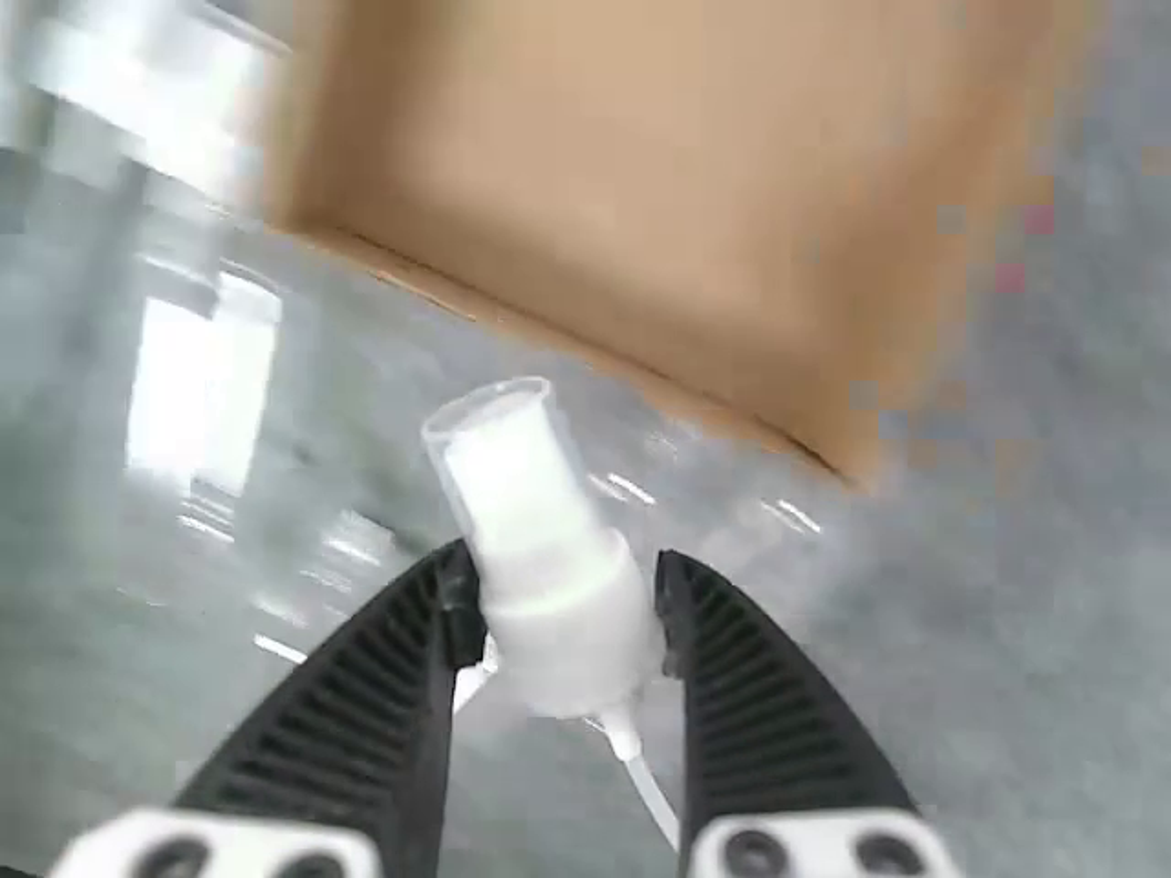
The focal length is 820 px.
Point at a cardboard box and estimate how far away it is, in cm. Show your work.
Position in the image: (732, 183)
Edge pixels: (313, 243), (990, 243)
Size in pixels = 990 - 313 = 677 px
True size ≈ 19.0 cm
Distance from the camera = focal length × true size / size in pixels = 820 × 19.0 / 677 = 23.0 cm
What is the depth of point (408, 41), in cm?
22.4
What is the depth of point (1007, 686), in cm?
27.0
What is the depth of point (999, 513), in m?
0.256
